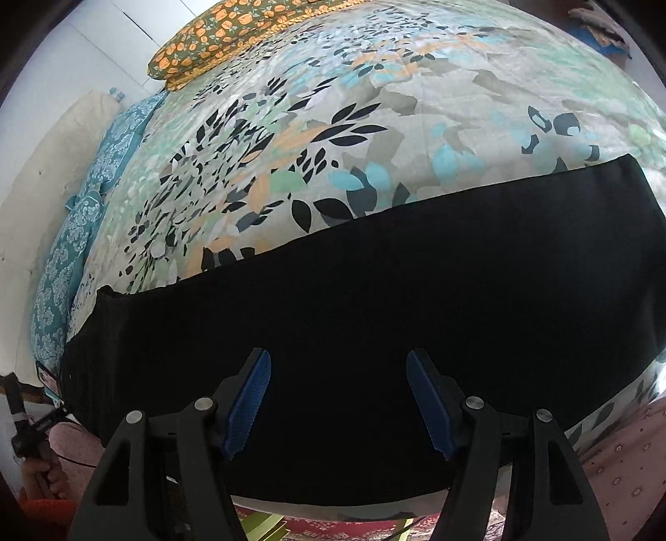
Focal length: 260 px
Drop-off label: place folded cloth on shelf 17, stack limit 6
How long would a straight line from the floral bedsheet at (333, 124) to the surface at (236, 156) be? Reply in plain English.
Between the floral bedsheet at (333, 124) and the surface at (236, 156), the distance is 0.142 meters.
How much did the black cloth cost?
Can't tell from the photo
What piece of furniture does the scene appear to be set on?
A bed
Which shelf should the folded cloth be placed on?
Shelf 17
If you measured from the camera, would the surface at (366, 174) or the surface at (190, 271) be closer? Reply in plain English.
In the depth comparison of the surface at (366, 174) and the surface at (190, 271), the closer one is the surface at (366, 174).
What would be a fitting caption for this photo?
Gripper above a black cloth on a leaf-print sheet
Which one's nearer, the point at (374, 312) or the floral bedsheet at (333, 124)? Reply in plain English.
In the comparison between the point at (374, 312) and the floral bedsheet at (333, 124), the closer to the camera is the point at (374, 312).
